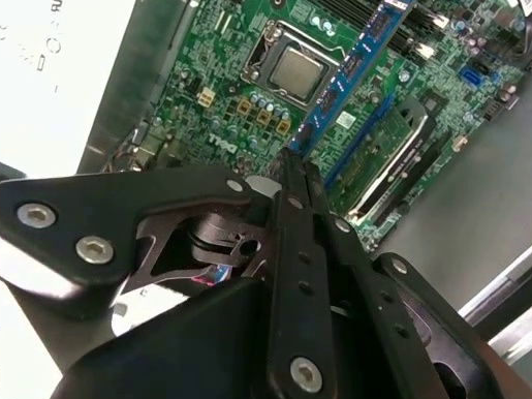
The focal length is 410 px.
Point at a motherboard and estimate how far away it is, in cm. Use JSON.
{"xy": [278, 23], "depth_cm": 30.2}
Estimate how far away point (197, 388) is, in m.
0.063
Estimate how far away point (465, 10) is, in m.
0.293
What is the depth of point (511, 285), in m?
0.227
